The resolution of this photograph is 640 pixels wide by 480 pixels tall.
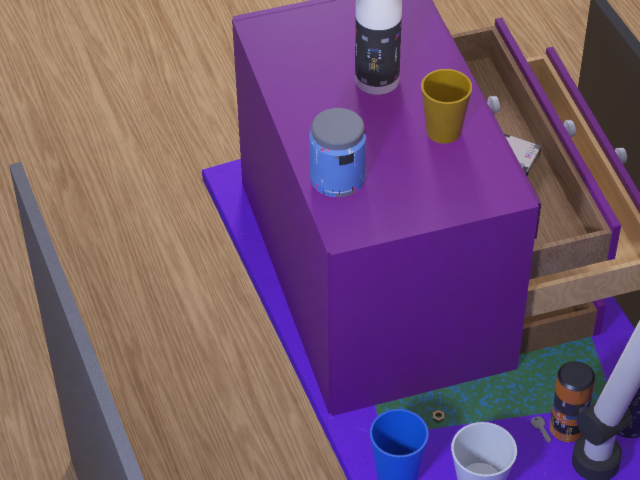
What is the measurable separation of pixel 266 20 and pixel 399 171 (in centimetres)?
37.2

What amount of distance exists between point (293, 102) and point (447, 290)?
0.352 m

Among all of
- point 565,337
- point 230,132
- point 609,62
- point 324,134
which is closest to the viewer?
point 324,134

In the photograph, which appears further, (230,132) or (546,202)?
(230,132)

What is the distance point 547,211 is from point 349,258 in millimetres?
409

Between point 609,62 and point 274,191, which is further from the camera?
point 609,62

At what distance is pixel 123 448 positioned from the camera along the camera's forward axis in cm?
230.9

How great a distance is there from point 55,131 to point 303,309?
5.131ft

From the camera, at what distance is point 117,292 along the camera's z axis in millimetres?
3576

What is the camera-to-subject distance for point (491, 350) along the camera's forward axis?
248.8 cm

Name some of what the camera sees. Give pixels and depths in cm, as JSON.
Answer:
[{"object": "jar", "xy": [337, 152], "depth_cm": 222.1}]

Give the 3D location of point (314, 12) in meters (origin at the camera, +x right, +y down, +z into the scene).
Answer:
(-0.008, -0.346, 2.546)

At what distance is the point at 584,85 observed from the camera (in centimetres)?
303.9

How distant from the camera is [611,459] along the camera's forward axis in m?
2.392

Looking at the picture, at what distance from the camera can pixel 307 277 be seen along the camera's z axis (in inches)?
94.79

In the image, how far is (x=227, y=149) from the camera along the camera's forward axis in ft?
12.663

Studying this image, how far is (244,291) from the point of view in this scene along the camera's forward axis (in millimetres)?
3575

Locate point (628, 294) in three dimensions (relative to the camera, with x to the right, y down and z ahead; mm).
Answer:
(574, 101, 3118)
